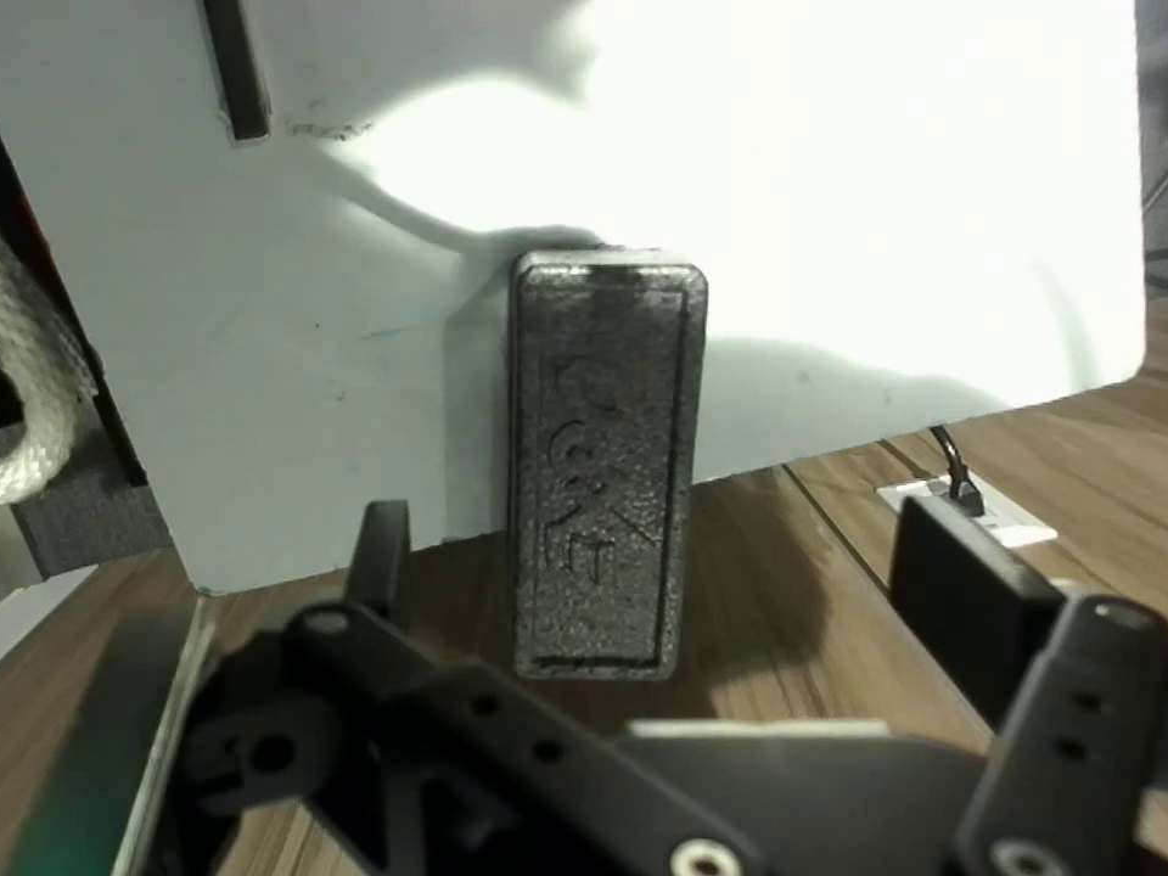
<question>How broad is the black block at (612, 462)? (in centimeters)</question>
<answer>Approximately 4.9cm</answer>
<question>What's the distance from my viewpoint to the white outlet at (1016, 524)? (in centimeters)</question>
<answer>Approximately 70.9cm</answer>
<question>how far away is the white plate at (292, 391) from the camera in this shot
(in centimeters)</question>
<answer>Approximately 27.7cm</answer>
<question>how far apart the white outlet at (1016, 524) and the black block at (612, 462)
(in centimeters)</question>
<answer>Approximately 60.6cm</answer>
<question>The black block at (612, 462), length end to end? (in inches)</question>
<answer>Approximately 4.9in</answer>
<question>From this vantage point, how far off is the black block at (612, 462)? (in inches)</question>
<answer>Approximately 9.5in</answer>
